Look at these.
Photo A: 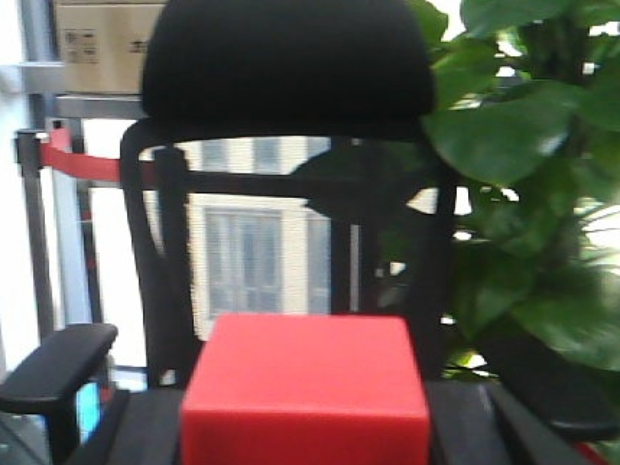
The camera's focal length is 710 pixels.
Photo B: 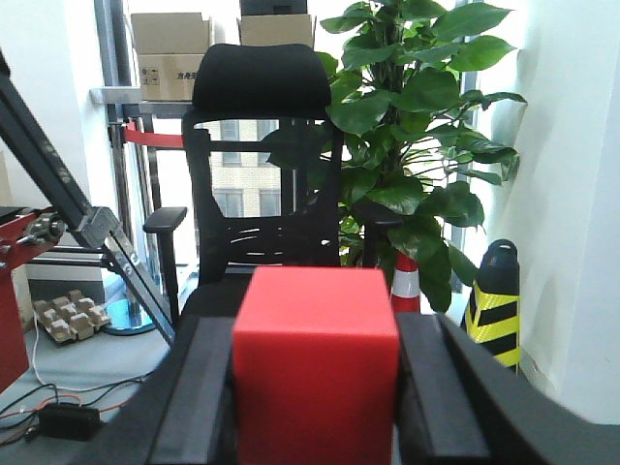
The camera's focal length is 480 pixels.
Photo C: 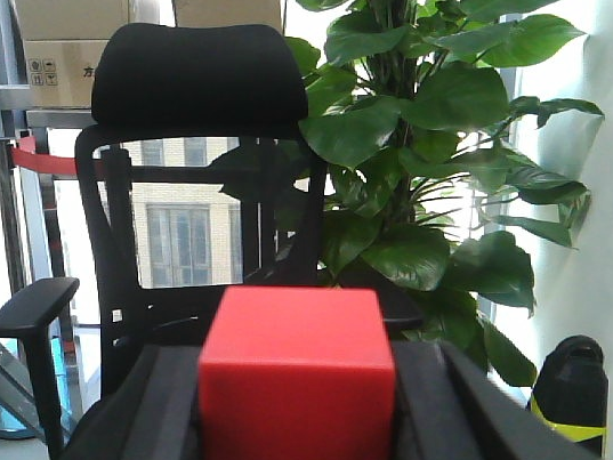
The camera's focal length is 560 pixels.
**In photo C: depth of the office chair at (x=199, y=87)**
Approximately 1.043 meters.

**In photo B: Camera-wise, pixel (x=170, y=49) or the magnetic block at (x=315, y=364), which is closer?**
The magnetic block at (x=315, y=364).

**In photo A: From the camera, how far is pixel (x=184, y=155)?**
Approximately 1.015 meters.

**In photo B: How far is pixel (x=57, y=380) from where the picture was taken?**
Approximately 1.727 meters.

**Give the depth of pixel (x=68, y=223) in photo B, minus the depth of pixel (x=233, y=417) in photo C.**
1.034 meters.

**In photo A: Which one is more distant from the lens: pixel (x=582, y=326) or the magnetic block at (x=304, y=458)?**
Pixel (x=582, y=326).

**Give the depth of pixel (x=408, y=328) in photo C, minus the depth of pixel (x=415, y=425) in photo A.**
0.727 meters.

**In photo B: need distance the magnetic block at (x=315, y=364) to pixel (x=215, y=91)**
Approximately 1.368 meters.

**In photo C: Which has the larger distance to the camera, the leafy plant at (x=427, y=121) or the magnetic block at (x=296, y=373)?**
The leafy plant.

